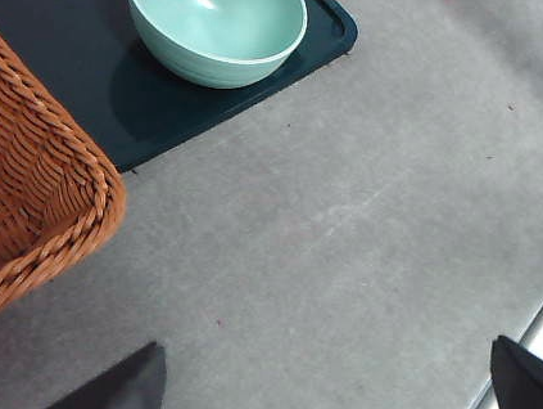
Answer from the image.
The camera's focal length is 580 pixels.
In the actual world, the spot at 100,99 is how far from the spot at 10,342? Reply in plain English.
Measured in 3D, the distance from the spot at 100,99 to the spot at 10,342 is 16.3 cm.
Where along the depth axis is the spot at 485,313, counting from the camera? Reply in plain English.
The distance from the camera to the spot at 485,313 is 40.5 cm.
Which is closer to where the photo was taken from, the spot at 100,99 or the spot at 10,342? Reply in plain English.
Of the spot at 100,99 and the spot at 10,342, nearest the camera position is the spot at 10,342.
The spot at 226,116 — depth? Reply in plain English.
The spot at 226,116 has a depth from the camera of 42.2 cm.
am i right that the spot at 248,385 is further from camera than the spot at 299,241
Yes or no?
No.
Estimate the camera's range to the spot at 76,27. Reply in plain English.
Looking through the camera, the spot at 76,27 is about 41.9 cm away.
